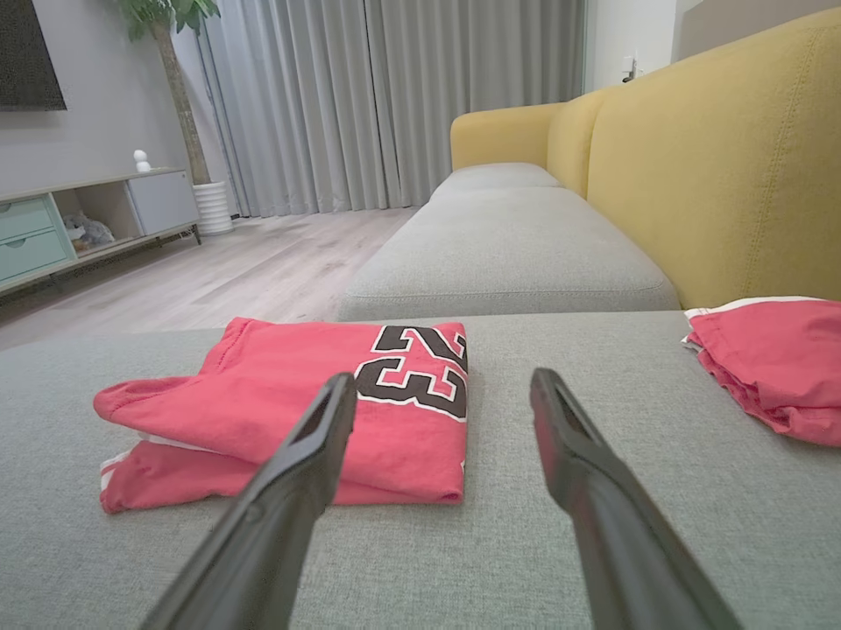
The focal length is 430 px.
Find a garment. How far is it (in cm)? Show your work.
Pixel: (213, 418)
Endpoints: (104, 417), (466, 407)
Span in pixels = √((466 − 104)² + (417 − 407)²) = 362 px
Real span ≈ 21.0 cm
Depth = focal length × real span ÷ span in pixels = 430 × 21.0 ÷ 362 = 24.9 cm
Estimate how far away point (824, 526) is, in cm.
20.1
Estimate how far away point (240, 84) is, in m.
3.38
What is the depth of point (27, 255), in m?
1.79
